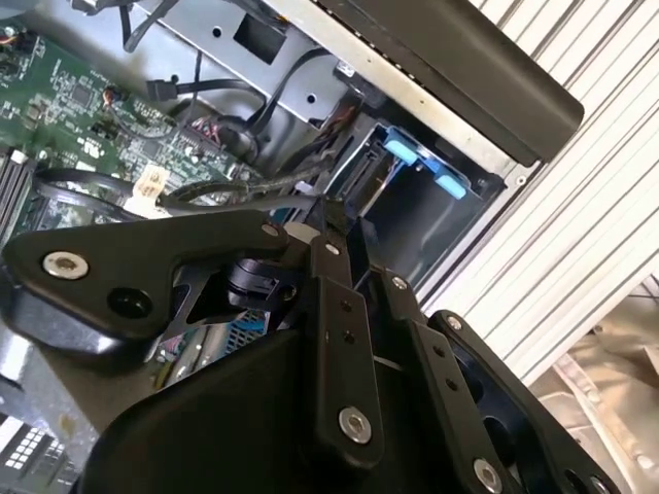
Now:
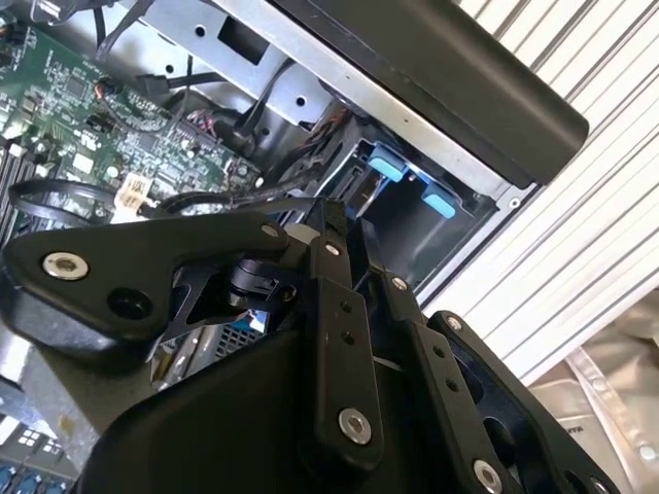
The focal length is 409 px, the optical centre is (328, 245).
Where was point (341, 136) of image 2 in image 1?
[349, 132]
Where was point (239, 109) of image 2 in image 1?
[243, 116]
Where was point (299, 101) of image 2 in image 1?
[309, 98]
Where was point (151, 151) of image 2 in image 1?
[155, 158]
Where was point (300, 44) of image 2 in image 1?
[327, 30]
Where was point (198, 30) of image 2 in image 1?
[215, 31]
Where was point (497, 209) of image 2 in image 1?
[505, 187]
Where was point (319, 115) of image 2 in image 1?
[329, 112]
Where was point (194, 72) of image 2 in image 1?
[201, 79]
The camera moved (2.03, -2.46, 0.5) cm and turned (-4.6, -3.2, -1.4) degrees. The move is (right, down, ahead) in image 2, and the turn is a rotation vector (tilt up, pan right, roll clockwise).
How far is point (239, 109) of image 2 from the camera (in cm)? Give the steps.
In image 1: (243, 116)
Lens distortion: small
Without the rotation = (243, 116) rotated by (4.6, 3.2, 1.4) degrees = (268, 79)
Parallax in y = 79 - 109 = -30 px
Pixels from centre = 79 - 245 = -166 px
Depth = (focal length * move down - pixels from centre * move ahead) / parallax = (409 * (-2.46) - (-166) * 0.5) / (-30) = (-1006.14 - (-83)) / (-30) = -923.14 / (-30) = 30.8 cm
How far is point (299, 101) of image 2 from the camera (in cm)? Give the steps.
In image 1: (309, 98)
Lens distortion: small
Without the rotation = (309, 98) rotated by (4.6, 3.2, 1.4) degrees = (336, 60)
Parallax in y = 60 - 101 = -41 px
Pixels from centre = 60 - 245 = -185 px
Depth = (focal length * move down - pixels from centre * move ahead) / parallax = (409 * (-2.46) - (-185) * 0.5) / (-41) = (-1006.14 - (-92.5)) / (-41) = -913.64 / (-41) = 22.3 cm
